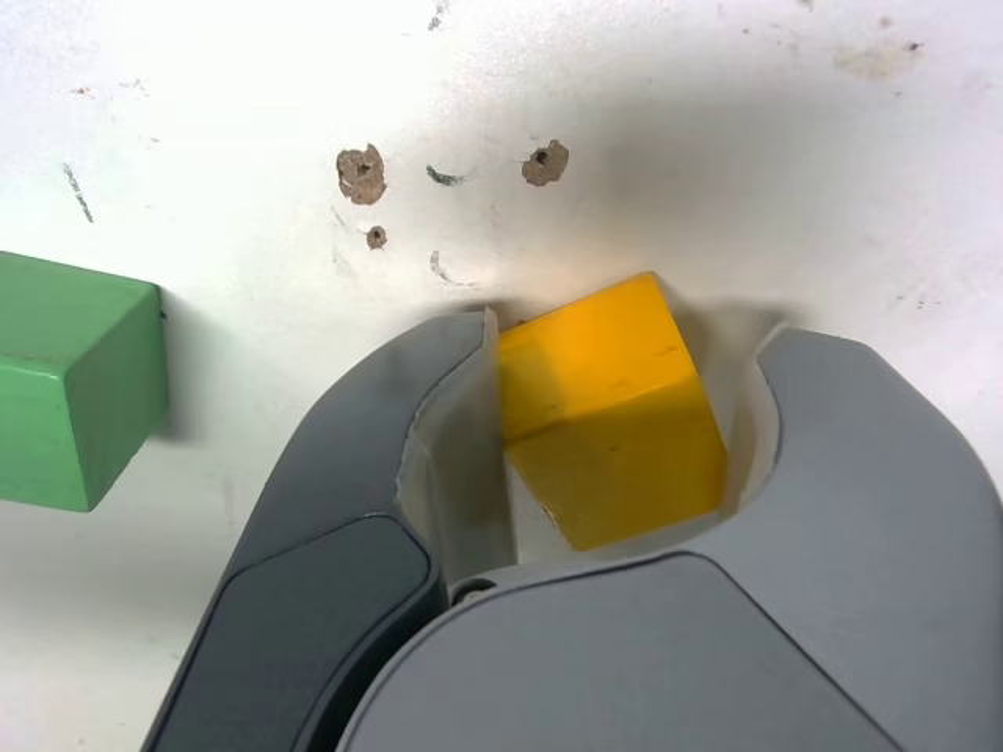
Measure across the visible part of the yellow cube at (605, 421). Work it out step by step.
Physical span ~ 4.0 cm
Opposite edges: (511, 460), (701, 382)
Apparent span = sqrt((701 - 511)**2 + (460 - 382)**2) = 205 px
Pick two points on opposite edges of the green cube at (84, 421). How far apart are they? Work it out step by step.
Physical span ~ 5.6 cm
Opposite edges: (84, 270), (84, 511)
Apparent span = 511 - 270 = 241 px
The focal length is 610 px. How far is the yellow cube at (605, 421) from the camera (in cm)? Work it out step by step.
Distance = focal length * physical span / apparent span = 610 * 4.0 / 205 = 11.9 cm
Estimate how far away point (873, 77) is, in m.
0.120
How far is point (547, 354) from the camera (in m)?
0.131
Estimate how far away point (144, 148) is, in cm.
12.9
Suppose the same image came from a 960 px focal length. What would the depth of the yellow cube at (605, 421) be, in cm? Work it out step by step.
Distance = focal length * physical span / apparent span = 960 * 4.0 / 205 = 18.7 cm
